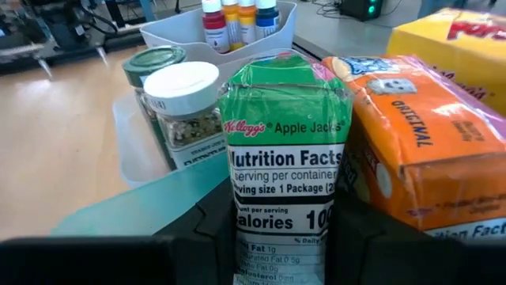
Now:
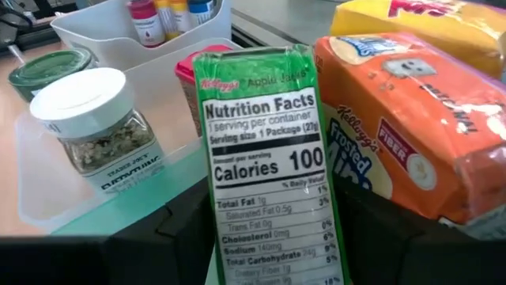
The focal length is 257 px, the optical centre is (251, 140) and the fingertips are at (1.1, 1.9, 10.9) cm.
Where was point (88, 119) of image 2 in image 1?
[185, 101]
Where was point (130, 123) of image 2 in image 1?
[215, 111]
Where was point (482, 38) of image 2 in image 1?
out of view
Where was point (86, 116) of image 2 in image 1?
[187, 98]
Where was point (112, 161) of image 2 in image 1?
[197, 141]
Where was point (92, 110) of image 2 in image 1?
[192, 93]
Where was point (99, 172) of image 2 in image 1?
[185, 149]
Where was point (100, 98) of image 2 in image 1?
[198, 85]
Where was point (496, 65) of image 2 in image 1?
out of view
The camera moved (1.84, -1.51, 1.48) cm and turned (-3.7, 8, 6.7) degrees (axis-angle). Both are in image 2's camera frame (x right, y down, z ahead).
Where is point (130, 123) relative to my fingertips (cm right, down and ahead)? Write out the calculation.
In image 1: (215, 111)
Lens distortion: small
Corrected for the turn = (215, 111) rotated by (3.7, -8, -6.7) degrees = (173, 100)
Disparity in x = 173 - 130 = 43 px
Pixels from centre = 173 - 251 = -78 px
Depth = (focal length * move right - pixels from centre * move ahead) / disparity = (257 * 1.84 - (-78) * 1.48) / 43 = (472.88 - (-115.44)) / 43 = 588.32 / 43 = 13.7 cm
Right of the camera = (x - centre x) * depth / focal length = (130 - 251) * 13.7 / 257 = -6.5 cm
Down from the camera = (y - centre y) * depth / focal length = (123 - 140) * 13.7 / 257 = -0.9 cm
From the fingertips = (right, down, depth) - fingertips = (-6.5, -0.9, 13.7) - (1.1, 1.9, 10.9) = (-7.6, -2.8, 2.8) cm
Is that point where the fingertips would close? no
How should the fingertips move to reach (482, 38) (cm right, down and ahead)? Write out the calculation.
In image 1: out of view, so can't triangulate
Depth ≈ 9.2 cm
Right of the camera = (x - centre x) * depth / focal length = (482 - 251) * 9.2 / 257 = 8.3 cm
Down from the camera = (y - centre y) * depth / focal length = (38 - 140) * 9.2 / 257 = -3.7 cm
From the fingertips = (right, down, depth) - fingertips = (8.3, -3.7, 9.2) - (1.1, 1.9, 10.9) = (7.2, -5.6, -1.7) cm
Is that point where the fingertips would close? no
